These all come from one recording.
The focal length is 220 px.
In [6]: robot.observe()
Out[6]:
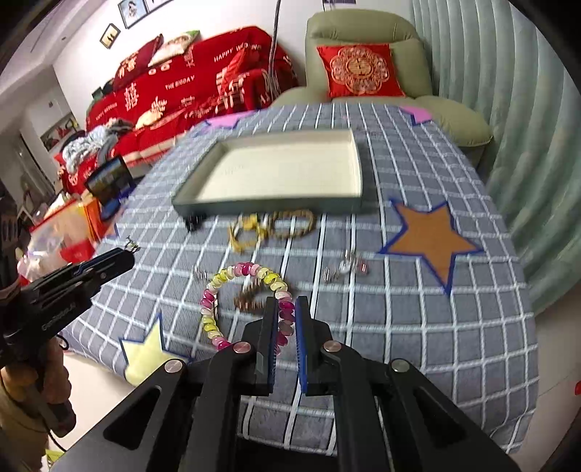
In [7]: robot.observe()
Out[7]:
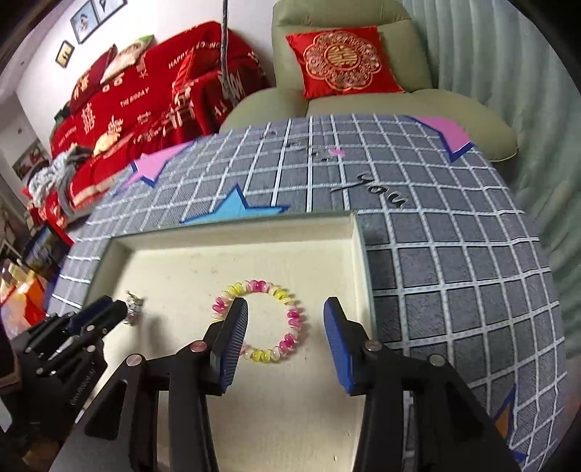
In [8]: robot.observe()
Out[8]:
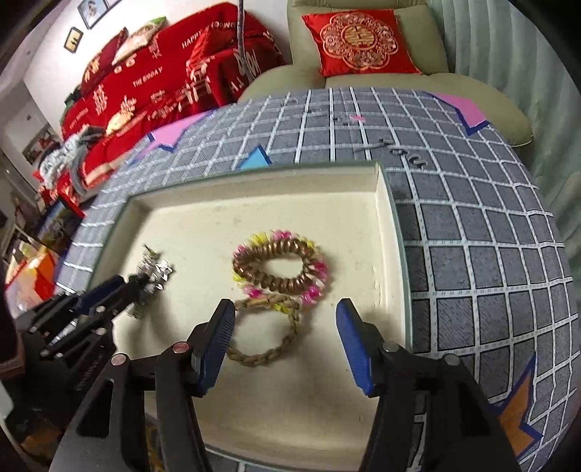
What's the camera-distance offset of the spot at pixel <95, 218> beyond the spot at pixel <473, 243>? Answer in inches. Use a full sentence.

Taking the spot at pixel <473, 243> as the reference, the spot at pixel <95, 218> is farther away by 6.6 in.

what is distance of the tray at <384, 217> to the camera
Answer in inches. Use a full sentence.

The camera sees the tray at <384, 217> at a depth of 6.1 in.

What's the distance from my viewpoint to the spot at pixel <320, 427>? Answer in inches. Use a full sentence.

The z-distance from the camera to the spot at pixel <320, 427> is 4.1 in.

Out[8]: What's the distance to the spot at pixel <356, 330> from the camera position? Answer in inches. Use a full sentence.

From the lens, the spot at pixel <356, 330> is about 3.5 in away.

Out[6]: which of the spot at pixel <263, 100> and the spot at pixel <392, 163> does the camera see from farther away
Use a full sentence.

Of the spot at pixel <263, 100> and the spot at pixel <392, 163>, the one farther from the camera is the spot at pixel <263, 100>.

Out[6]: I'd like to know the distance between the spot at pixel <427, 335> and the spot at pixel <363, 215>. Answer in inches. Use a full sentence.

The distance of the spot at pixel <427, 335> from the spot at pixel <363, 215> is about 6.7 in.

